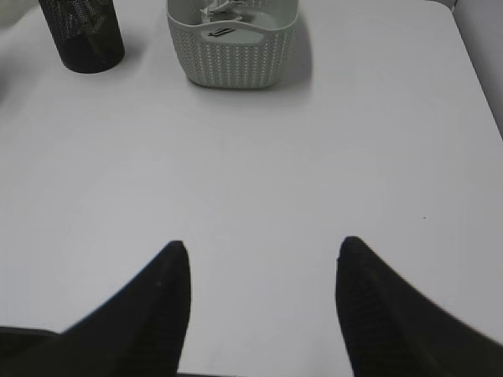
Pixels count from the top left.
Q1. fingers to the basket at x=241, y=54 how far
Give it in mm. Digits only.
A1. 372

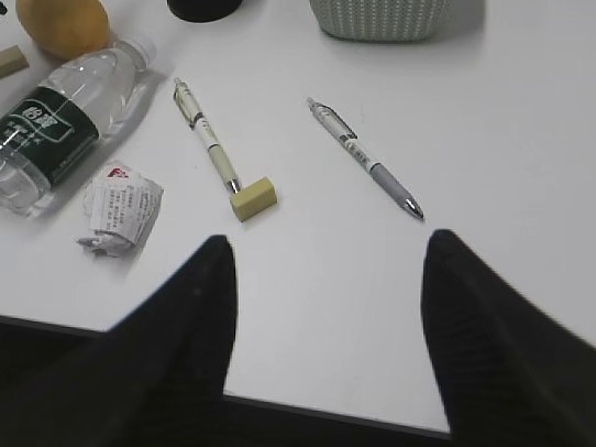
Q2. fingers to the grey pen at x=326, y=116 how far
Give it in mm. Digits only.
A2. 328

